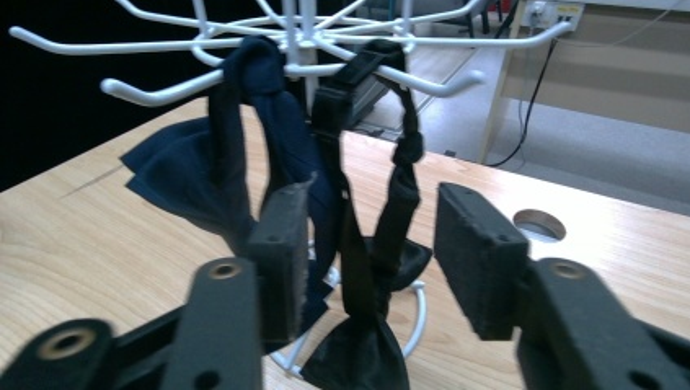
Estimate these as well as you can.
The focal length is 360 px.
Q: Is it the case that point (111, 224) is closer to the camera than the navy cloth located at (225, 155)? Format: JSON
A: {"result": false}
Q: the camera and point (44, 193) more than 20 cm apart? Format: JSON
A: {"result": true}
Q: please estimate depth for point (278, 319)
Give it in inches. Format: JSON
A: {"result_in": 3}
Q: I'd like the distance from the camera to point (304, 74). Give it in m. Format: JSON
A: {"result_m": 0.13}
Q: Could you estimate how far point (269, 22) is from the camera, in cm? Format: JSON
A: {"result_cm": 20}
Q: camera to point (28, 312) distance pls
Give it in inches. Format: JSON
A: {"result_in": 11}
